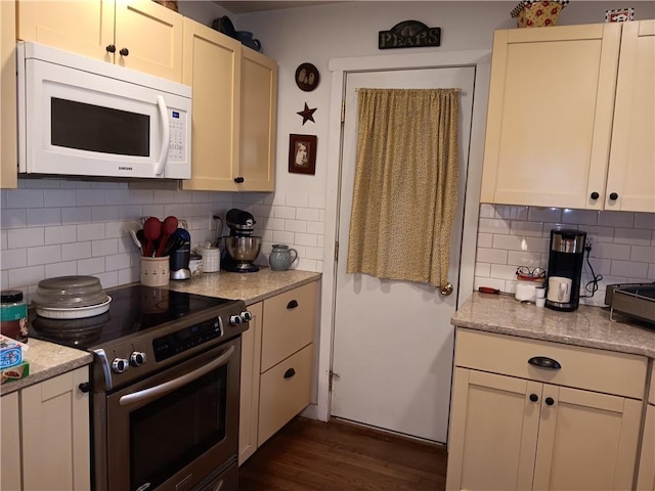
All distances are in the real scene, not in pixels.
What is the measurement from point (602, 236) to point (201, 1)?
2.45 m

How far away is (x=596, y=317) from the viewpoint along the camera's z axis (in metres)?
2.37

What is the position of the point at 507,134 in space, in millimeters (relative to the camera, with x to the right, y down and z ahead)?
(811, -501, 2385)

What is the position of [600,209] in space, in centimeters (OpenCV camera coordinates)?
(119, -16, 230)

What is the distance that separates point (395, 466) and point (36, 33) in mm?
2500

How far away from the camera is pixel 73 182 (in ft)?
7.41

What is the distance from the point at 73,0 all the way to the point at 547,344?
216 centimetres

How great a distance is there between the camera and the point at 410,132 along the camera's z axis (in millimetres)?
2867

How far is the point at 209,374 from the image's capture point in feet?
7.03

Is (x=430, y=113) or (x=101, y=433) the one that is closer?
(x=101, y=433)

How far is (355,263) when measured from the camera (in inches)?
119

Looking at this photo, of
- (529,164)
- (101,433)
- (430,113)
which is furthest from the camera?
(430,113)

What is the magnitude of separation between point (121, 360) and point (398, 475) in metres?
1.66

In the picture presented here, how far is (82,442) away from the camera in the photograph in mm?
1626

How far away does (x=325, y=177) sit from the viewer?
313cm

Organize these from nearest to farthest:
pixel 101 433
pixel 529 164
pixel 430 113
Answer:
1. pixel 101 433
2. pixel 529 164
3. pixel 430 113

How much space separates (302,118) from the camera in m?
3.16

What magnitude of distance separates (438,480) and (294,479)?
0.73 metres

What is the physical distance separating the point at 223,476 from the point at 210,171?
140cm

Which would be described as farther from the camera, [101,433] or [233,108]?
[233,108]

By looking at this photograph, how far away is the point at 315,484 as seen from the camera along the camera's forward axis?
8.51ft

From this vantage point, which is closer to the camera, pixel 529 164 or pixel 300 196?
pixel 529 164

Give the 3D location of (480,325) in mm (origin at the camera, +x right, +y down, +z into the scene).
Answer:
(634, 333, 2188)
